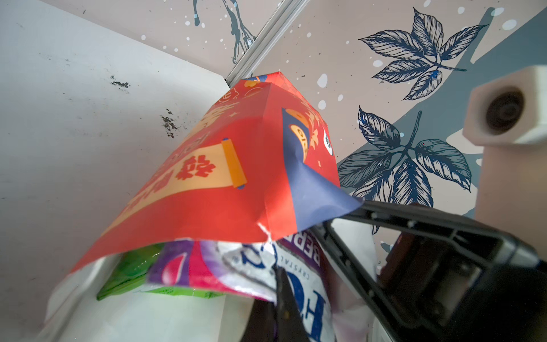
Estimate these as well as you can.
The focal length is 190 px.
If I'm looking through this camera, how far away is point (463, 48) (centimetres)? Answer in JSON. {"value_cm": 38.7}
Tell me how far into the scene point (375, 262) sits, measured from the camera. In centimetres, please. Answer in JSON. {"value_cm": 10.3}
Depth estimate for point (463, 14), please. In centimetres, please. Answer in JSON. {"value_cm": 38.4}
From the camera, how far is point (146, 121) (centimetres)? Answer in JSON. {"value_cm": 31.9}
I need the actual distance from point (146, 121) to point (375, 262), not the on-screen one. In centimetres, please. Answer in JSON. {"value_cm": 36.2}
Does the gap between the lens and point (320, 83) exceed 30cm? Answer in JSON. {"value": true}
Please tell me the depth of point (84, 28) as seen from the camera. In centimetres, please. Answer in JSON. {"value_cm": 32.9}
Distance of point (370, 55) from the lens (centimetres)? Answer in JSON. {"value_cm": 47.2}
